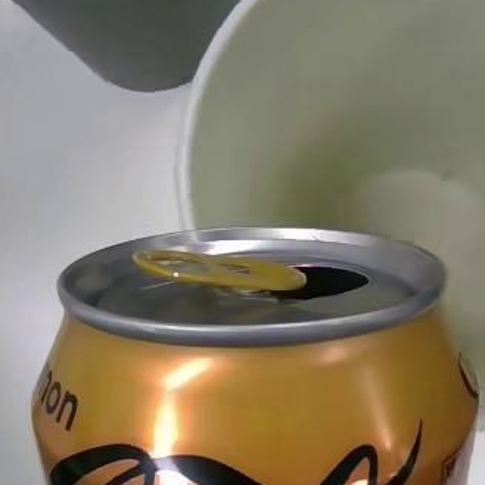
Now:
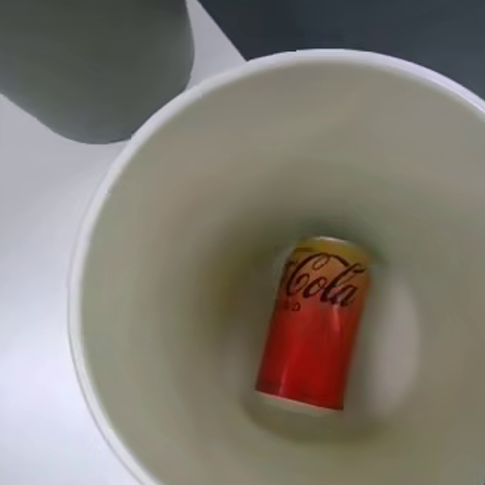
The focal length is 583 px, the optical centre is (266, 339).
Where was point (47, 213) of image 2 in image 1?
[107, 166]
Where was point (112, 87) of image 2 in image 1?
[168, 19]
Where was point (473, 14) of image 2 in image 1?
out of view
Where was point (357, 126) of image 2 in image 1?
out of view
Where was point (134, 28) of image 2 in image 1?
out of view
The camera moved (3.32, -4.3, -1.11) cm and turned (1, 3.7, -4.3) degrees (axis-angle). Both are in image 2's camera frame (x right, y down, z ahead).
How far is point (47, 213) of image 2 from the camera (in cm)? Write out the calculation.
Same point in image 1: (107, 166)
Lens distortion: small
Without the rotation = (107, 166) rotated by (-1, -3.7, 4.3) degrees = (80, 161)
Shift in y = 161 − 213 = -52 px
Pixels from centre = 161 − 339 = -178 px
Depth = (focal length × move down − pixels from centre × move ahead) ÷ shift = (583 × (-4.3) − (-178) × (-1.11)) ÷ (-52) = (-2506.9 − 197.58) ÷ (-52) = -2704.48 ÷ (-52) = 52.0 cm
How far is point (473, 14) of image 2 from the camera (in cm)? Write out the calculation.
Same point in image 1: out of view, so can't triangulate
Estimated depth ≈ 143.8 cm
